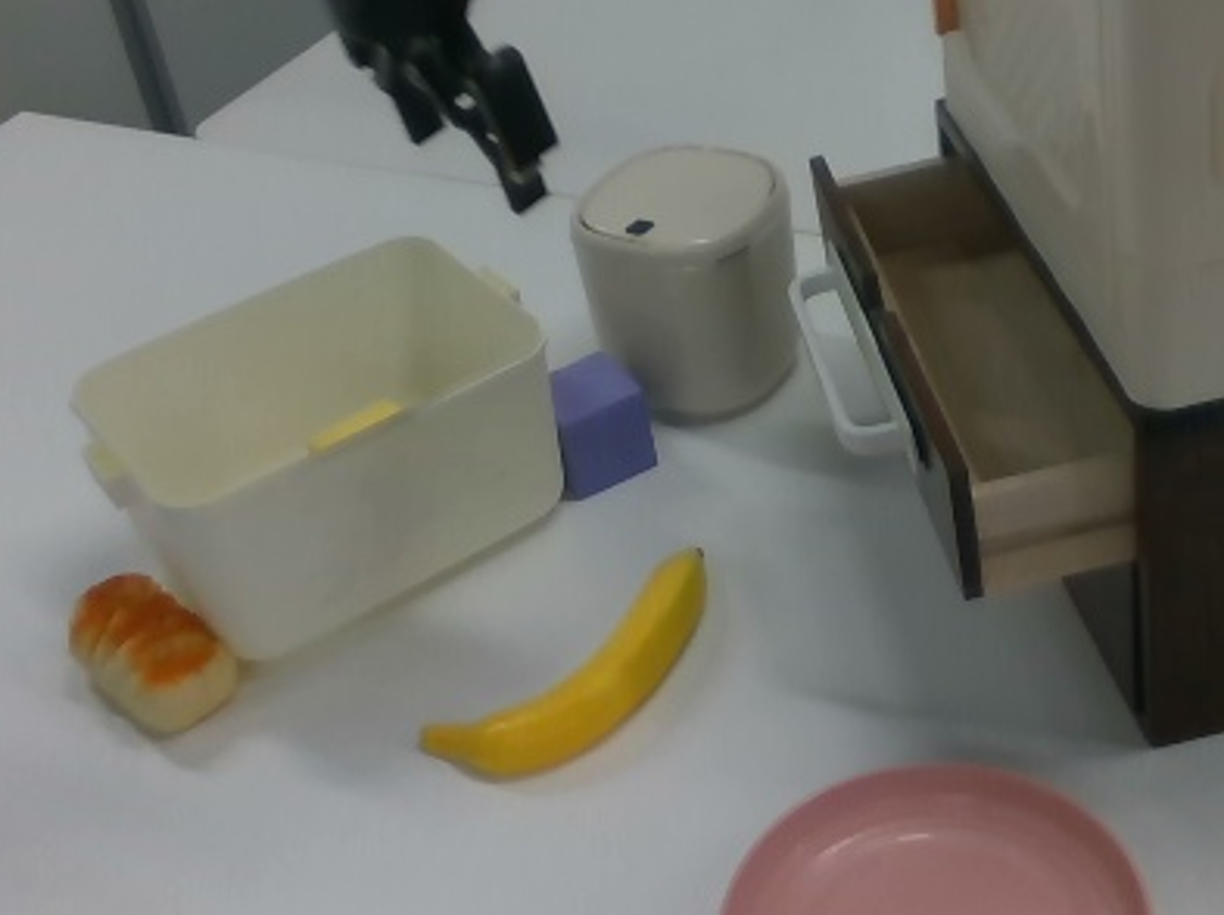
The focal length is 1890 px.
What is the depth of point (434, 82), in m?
0.92
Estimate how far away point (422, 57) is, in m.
0.92
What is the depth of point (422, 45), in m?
0.92
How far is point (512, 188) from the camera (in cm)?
95.7
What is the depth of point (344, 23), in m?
0.90
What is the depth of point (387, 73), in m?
0.96
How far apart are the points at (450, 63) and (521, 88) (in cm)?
3.7
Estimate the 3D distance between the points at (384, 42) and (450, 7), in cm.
3.5
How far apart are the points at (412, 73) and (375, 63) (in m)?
0.05
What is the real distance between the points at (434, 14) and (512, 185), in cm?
10.5
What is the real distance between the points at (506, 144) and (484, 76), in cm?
3.8
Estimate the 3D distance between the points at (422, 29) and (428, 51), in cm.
2.3
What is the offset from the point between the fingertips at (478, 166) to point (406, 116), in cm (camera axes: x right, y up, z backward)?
-3.9, 2.7, -0.8
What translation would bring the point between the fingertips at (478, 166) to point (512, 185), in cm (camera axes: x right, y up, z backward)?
2.4, -1.4, 4.6
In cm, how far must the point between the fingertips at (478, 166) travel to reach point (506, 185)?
5.5
